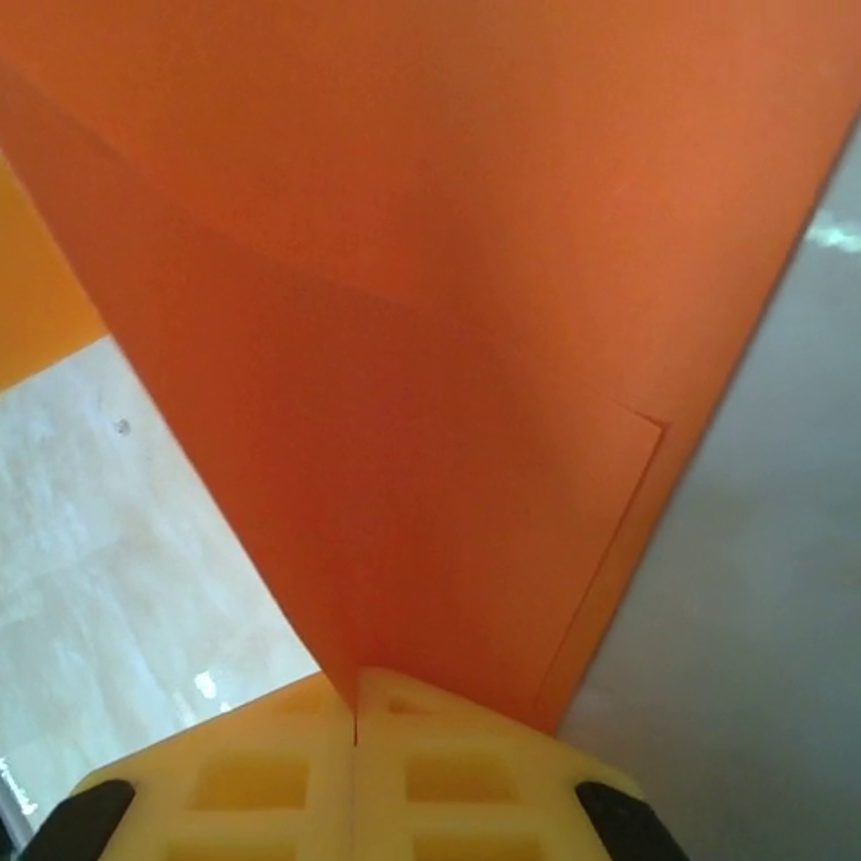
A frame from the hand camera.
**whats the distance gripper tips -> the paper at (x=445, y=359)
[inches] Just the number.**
1.9

